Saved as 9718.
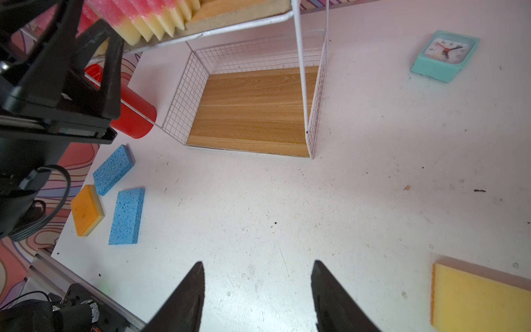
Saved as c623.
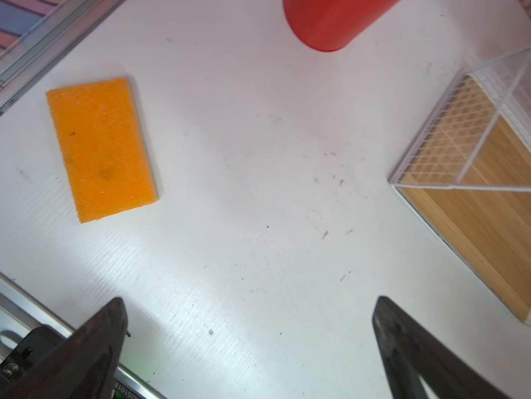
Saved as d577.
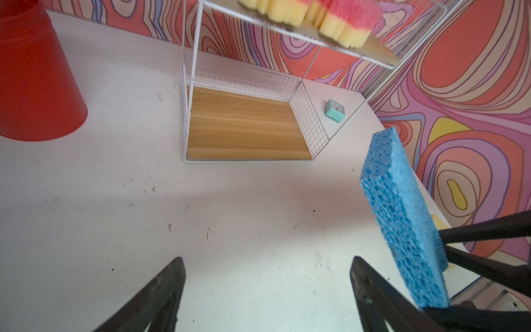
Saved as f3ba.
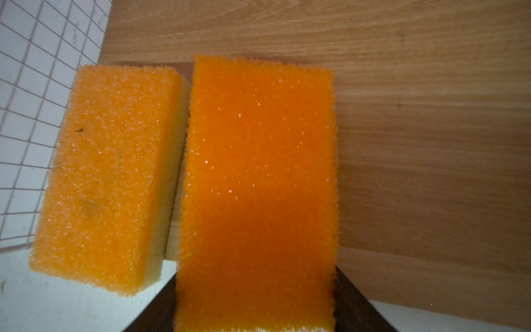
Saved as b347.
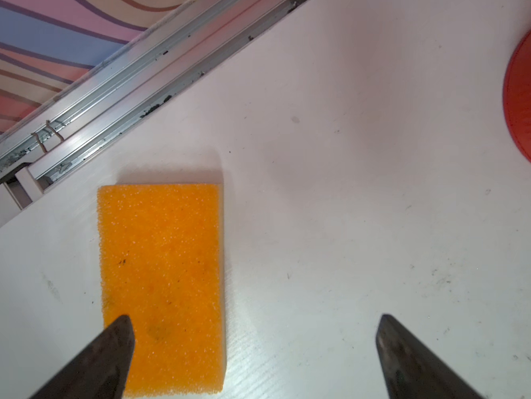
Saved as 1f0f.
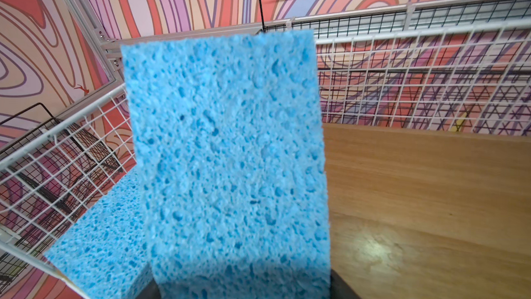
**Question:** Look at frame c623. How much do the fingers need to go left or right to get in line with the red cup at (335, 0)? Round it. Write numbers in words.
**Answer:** Right eight centimetres

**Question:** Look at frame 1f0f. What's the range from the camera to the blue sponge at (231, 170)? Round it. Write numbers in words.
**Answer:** Seven centimetres

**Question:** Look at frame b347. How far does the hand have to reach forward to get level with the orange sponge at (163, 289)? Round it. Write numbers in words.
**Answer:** Five centimetres

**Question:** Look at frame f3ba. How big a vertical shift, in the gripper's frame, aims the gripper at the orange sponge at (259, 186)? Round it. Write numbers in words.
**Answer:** Up five centimetres

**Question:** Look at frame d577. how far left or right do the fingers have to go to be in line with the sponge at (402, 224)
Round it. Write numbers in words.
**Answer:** Right seven centimetres

